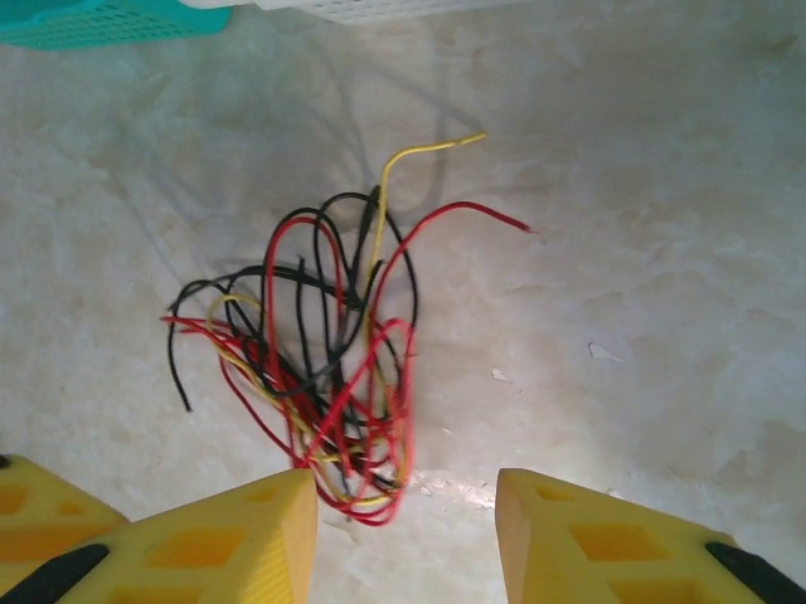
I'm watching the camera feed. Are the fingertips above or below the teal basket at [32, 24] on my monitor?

Below

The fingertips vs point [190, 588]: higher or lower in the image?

Higher

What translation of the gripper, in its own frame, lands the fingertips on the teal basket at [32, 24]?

Left by 18.8 cm, then up by 9.3 cm, then forward by 21.9 cm

